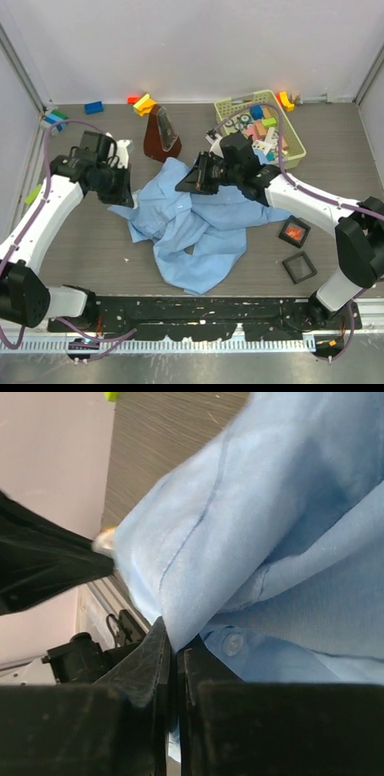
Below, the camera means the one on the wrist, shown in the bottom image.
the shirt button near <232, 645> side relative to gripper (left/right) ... right
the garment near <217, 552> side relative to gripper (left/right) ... right
